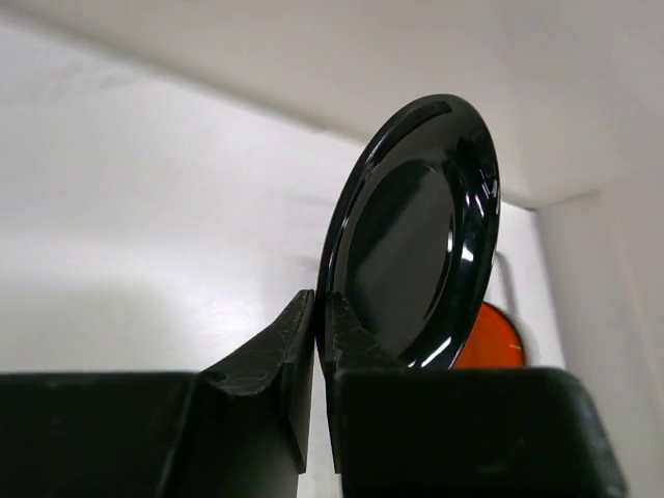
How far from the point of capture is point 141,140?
38.8 centimetres

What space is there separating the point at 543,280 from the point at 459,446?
97.9cm

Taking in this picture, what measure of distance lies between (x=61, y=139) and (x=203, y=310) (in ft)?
0.630

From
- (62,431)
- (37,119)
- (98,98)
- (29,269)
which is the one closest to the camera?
(62,431)

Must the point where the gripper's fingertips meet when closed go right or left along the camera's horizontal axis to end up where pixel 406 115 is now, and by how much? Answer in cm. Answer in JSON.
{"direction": "right", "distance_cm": 3.4}

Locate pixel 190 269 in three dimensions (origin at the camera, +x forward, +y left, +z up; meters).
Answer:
(0.389, 0.139, -0.014)

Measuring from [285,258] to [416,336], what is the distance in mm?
279

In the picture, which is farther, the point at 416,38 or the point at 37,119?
the point at 416,38

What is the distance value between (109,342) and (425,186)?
283 mm

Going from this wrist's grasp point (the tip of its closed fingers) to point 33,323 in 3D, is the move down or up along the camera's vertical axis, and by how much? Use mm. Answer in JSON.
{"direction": "down", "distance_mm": 35}

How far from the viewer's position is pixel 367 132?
0.586 metres

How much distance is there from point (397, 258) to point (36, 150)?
319 mm

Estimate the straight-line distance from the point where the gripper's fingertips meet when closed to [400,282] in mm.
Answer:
59

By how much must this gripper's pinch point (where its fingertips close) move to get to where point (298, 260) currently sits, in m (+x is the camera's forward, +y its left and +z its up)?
(0.324, 0.037, 0.009)

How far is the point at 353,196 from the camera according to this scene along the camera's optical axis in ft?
0.441

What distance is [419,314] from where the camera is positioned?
0.207m

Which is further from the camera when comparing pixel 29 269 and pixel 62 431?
pixel 29 269

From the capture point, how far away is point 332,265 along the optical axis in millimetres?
134

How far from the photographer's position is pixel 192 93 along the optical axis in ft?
1.433

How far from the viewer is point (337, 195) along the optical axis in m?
0.543

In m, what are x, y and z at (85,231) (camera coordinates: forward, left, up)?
(0.338, 0.210, 0.019)

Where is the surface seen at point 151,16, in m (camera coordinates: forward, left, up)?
(0.365, 0.166, 0.217)

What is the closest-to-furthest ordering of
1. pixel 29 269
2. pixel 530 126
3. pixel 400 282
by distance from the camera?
pixel 400 282 < pixel 29 269 < pixel 530 126

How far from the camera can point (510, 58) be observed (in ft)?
1.478

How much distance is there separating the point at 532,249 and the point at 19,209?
2.966 feet

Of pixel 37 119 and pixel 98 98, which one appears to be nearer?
pixel 37 119

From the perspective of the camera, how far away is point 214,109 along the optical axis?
17.69 inches
